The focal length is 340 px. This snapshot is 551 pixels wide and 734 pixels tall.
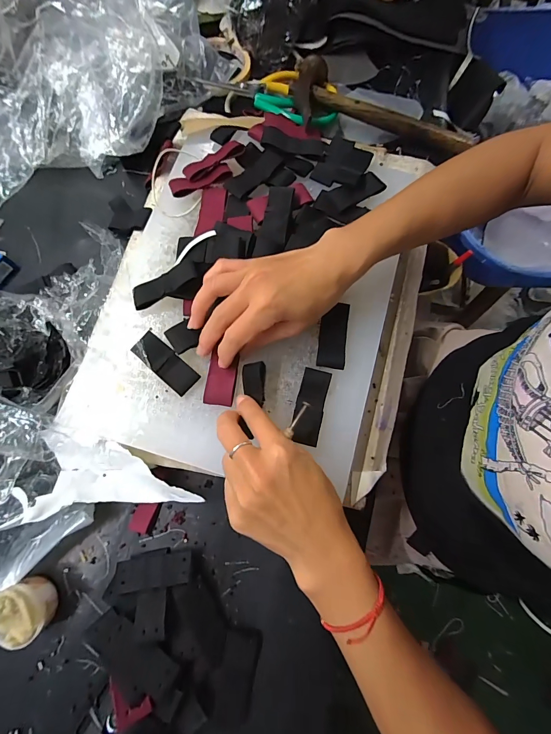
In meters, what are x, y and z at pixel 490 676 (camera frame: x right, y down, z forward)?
(0.574, 0.827, 0.908)

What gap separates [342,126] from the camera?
0.443m

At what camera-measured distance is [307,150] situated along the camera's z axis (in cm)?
36.6

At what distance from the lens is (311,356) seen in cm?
31.9

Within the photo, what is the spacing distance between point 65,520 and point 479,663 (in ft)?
3.823

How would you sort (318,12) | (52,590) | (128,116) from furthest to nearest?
(318,12), (128,116), (52,590)

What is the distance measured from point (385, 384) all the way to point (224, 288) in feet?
0.590

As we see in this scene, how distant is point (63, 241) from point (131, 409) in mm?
244

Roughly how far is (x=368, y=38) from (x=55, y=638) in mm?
764

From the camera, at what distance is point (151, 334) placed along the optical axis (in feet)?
1.031

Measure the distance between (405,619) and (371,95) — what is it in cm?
117.8

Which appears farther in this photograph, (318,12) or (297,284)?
(318,12)

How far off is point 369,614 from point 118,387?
26.2cm

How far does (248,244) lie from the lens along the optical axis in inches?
12.48

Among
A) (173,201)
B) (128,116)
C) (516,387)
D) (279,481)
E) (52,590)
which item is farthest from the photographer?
(128,116)

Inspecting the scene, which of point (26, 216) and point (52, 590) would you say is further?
point (26, 216)

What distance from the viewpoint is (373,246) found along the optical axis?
0.271 meters

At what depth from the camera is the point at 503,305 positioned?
112.7 centimetres

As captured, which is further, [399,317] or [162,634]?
[399,317]

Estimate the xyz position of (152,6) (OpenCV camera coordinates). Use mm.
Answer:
(-149, -439, 414)

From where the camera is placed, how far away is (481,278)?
629 millimetres

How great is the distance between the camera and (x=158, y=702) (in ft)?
0.855

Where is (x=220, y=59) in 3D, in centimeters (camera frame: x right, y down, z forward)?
(-7.0, -38.9, 42.9)
